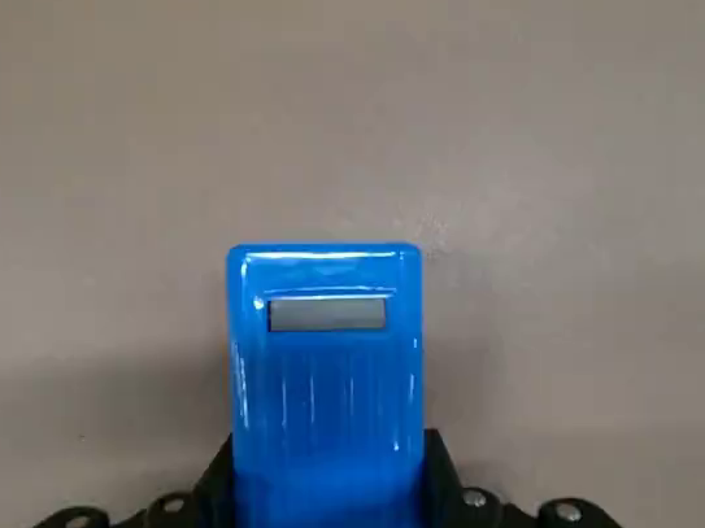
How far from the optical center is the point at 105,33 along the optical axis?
7.11 inches

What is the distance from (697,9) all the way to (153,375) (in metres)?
0.228

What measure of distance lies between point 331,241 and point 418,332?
0.184ft

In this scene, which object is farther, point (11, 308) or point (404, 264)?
point (11, 308)

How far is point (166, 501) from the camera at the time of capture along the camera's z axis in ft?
0.351

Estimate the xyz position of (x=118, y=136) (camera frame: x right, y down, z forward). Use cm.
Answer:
(-8.1, -4.4, 17.7)

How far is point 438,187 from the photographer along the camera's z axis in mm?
172

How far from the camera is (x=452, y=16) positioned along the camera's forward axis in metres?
0.178

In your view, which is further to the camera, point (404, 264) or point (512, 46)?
point (512, 46)

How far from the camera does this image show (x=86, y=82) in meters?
0.179

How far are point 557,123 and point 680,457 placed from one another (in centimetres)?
12.0

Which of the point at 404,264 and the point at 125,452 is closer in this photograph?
the point at 404,264

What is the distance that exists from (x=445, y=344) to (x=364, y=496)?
0.195 ft

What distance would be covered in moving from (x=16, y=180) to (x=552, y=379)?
195 mm

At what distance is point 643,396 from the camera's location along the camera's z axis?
6.43 inches

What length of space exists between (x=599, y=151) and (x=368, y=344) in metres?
0.111

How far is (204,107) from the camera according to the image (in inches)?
6.97

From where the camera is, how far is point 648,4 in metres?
0.176

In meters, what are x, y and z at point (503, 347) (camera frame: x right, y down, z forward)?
(0.050, 0.028, 0.166)

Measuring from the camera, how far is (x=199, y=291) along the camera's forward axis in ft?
0.560

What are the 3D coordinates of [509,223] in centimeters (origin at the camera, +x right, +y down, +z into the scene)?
(5.4, -1.4, 17.0)
